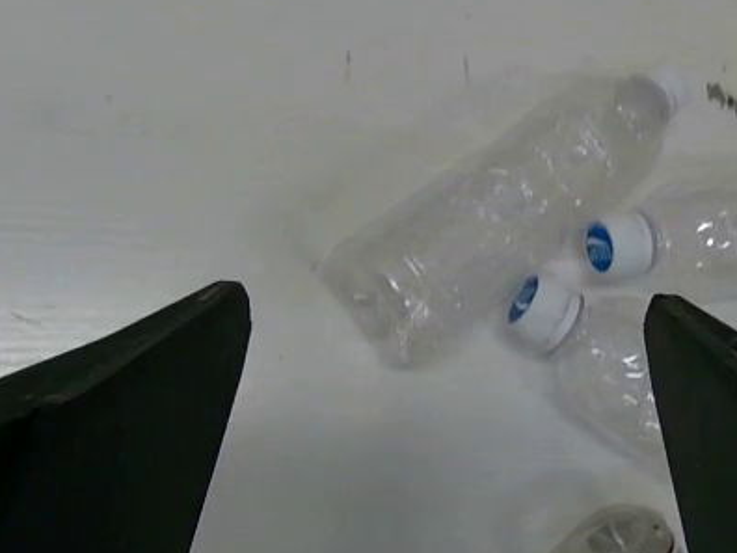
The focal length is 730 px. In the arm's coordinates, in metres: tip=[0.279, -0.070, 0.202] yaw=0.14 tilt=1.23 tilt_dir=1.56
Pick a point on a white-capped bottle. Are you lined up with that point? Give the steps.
White-capped bottle: at (445, 256)
Going straight down, the gripper lands at: (292, 386)
Gap right in the image ≈ 0.068 m
Gap up in the image ≈ 0.065 m
Image right, in the arm's axes = (cos(yaw), sin(yaw)) = (cos(0.14), sin(0.14)) = (0.990, 0.140)
Image up, in the arm's axes = (-sin(yaw), cos(yaw)) = (-0.140, 0.990)
Move = gap right × image right + gap up × image up = 0.068 × (0.990, 0.140) + 0.065 × (-0.140, 0.990) = (0.058, 0.074) m
New position = tip + move = (0.279, -0.070) + (0.058, 0.074) = (0.337, 0.004) m
Distance to move = √(0.058² + 0.074²) = 0.094 m
Lined up (within 0.02 m)? 0.094 ≥ 0.02, so no
